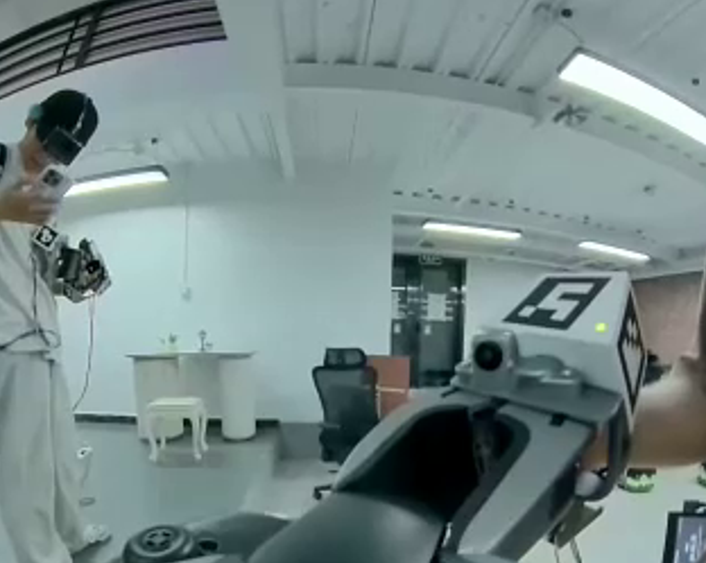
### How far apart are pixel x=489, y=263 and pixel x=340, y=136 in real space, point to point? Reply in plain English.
Going straight from pixel x=489, y=263 to pixel x=340, y=136 covers 3.17 m.

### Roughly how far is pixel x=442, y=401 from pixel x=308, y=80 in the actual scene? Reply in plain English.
The distance separating pixel x=442, y=401 and pixel x=308, y=80 is roughly 2.36 m.

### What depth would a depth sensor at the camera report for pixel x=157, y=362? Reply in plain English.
From the viewpoint of this photo, pixel x=157, y=362 is 2.55 m away.

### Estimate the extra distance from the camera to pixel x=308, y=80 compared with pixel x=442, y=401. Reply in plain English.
Subtracting the depth of pixel x=442, y=401 from that of pixel x=308, y=80 gives 1.92 m.

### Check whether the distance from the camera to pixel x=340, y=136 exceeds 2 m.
yes

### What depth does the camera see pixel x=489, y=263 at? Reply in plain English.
As far as I can tell, pixel x=489, y=263 is 5.14 m from the camera.

